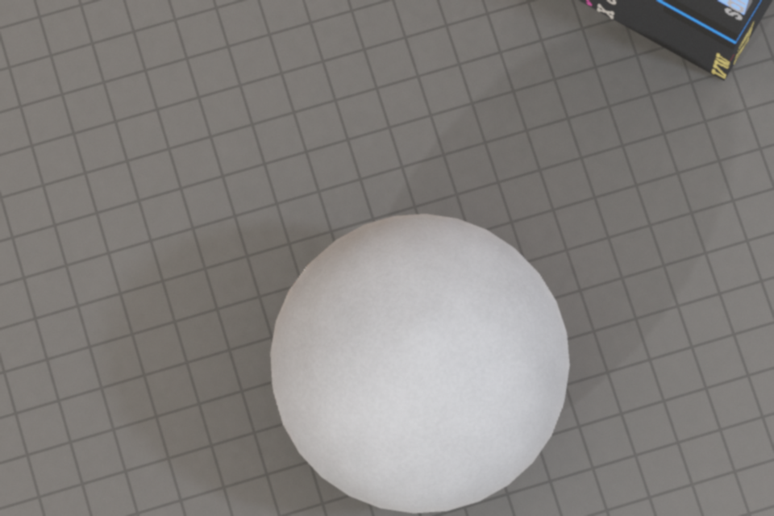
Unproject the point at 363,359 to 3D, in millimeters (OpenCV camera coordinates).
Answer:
(-5, 22, 656)

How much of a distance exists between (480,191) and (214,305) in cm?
6.9

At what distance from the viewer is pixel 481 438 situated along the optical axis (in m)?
0.660

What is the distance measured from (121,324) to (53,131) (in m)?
0.051

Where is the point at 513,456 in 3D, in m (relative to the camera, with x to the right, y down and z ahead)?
(0.028, 0.043, 0.669)

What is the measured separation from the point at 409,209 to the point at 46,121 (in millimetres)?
90

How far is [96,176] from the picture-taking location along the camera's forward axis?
73.4cm

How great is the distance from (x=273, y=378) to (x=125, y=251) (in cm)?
6.8

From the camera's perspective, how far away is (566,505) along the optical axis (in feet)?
2.333

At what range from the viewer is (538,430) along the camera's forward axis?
2.201 feet

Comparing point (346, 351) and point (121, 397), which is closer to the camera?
point (346, 351)

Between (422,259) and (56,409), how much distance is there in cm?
10.8

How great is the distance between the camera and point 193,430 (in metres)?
0.717

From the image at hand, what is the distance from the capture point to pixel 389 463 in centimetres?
66.1

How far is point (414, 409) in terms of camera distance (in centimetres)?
65.4

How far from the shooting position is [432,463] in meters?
0.660

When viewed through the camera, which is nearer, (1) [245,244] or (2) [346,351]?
(2) [346,351]

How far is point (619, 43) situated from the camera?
0.743 m

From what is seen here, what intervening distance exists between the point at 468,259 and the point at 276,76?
0.322 ft

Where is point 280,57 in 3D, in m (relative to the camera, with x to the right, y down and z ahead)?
(-0.026, -0.048, 0.742)
